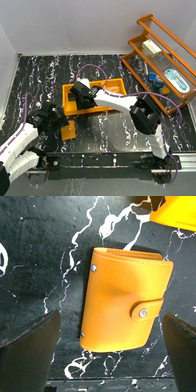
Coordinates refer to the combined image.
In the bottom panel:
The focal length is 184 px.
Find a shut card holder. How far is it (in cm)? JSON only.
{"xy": [123, 298], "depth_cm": 16.5}
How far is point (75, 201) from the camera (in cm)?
13.7
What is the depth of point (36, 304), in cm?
16.7
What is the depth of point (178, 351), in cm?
10.9
